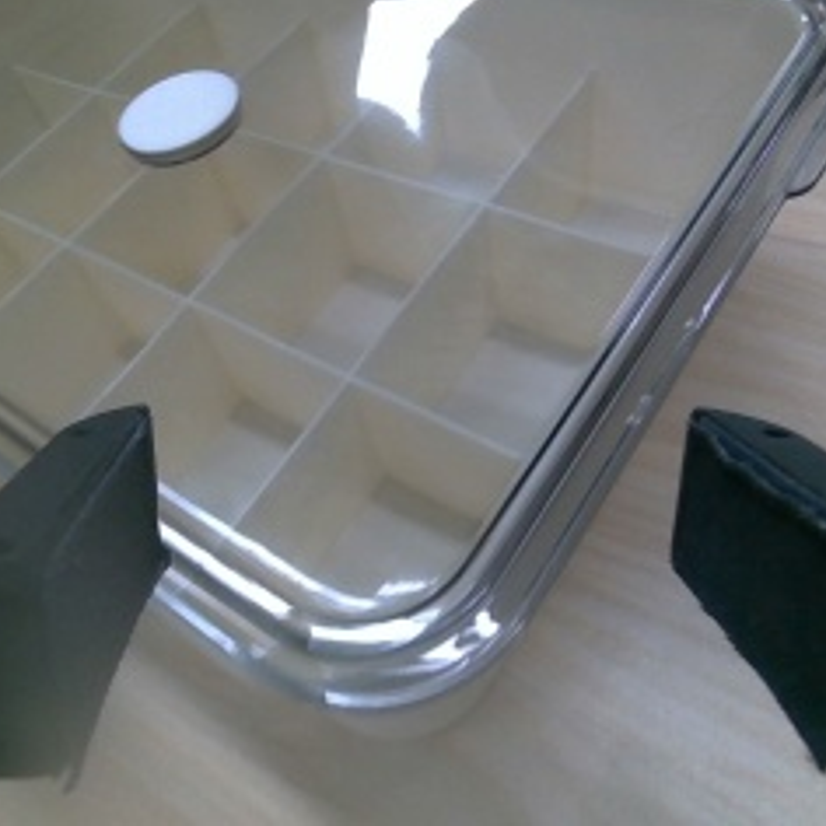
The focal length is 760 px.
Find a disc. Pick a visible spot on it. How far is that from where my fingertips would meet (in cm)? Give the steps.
Where the fingertips would meet: at (408, 464), depth ≈ 11.2 cm
Disc: at (176, 113), depth ≈ 20.4 cm
Forward = object depth − fingertip depth = 20.4 − 11.2 = 9.2 cm
Right of the fingertips ≈ -5.5 cm
Down from the fingertips ≈ -8.8 cm
Total distance = √(forward² + right² + down²) = √(9.2² + (-5.5)² + (-8.8)²) = 13.9 cm
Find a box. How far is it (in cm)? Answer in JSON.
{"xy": [379, 442], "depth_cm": 19.6}
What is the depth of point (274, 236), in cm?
22.5
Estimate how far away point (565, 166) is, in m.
0.230
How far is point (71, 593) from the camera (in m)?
0.072
